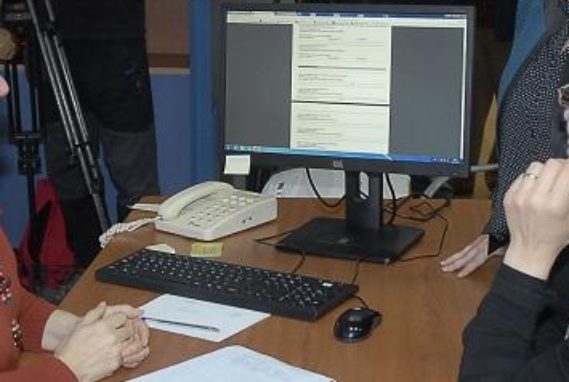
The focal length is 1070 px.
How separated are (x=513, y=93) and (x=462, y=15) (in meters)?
0.21

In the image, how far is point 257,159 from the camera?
2.10 metres

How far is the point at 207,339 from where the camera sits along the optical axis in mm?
1618

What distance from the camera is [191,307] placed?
68.3 inches

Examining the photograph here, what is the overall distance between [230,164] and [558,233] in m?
0.91

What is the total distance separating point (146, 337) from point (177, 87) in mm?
2472

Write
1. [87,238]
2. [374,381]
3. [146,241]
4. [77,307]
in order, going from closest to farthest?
[374,381] → [77,307] → [146,241] → [87,238]

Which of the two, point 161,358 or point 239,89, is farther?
point 239,89

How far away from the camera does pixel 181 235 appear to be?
2.12 metres

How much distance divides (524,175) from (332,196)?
1085mm

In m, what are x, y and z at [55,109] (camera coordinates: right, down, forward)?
(-0.74, -0.26, 3.49)

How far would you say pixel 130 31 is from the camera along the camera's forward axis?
3.40 metres

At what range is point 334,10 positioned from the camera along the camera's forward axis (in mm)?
1990

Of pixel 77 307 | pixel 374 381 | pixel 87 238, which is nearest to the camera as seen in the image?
pixel 374 381

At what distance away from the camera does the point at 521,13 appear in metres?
2.14

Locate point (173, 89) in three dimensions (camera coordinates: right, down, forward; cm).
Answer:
(-41, -38, 396)

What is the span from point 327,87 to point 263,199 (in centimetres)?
31

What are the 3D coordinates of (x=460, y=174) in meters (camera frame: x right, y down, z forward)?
(0.32, -0.03, 1.97)

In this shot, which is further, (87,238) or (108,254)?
(87,238)

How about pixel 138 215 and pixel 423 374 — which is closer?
pixel 423 374

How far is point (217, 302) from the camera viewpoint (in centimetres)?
175

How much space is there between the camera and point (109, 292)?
1.83 m

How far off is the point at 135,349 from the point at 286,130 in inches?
26.5
